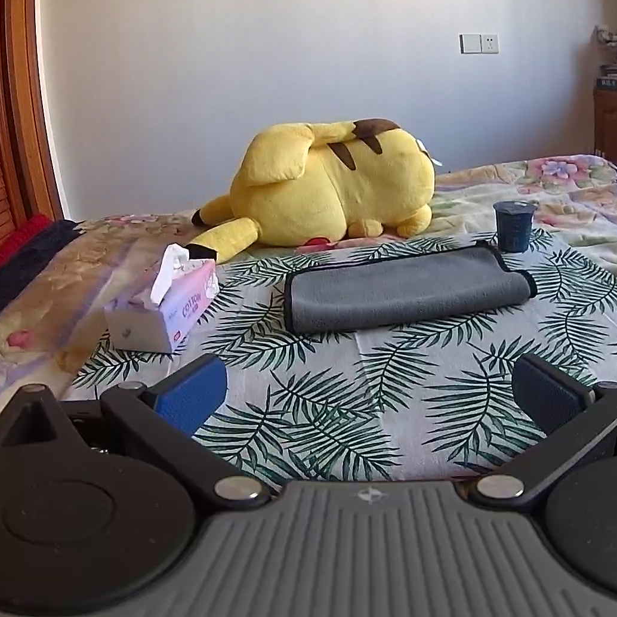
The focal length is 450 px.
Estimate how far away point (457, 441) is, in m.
0.30
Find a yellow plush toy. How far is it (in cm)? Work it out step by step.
Position in the image: (307, 182)
Endpoints: (299, 123), (314, 238)
Apparent size = sqrt((314 - 299)^2 + (238 - 123)^2) = 116 px
True size: about 21.5 cm
Distance from the camera = focal length * true size / apparent size = 450 * 21.5 / 116 = 83.4 cm
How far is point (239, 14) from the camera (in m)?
1.54
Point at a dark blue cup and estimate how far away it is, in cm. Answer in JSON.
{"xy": [515, 216], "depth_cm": 63.5}
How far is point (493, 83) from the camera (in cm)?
176.7
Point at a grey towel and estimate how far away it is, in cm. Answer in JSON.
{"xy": [459, 281], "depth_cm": 54.7}
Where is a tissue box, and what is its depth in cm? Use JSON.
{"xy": [144, 330], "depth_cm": 44.1}
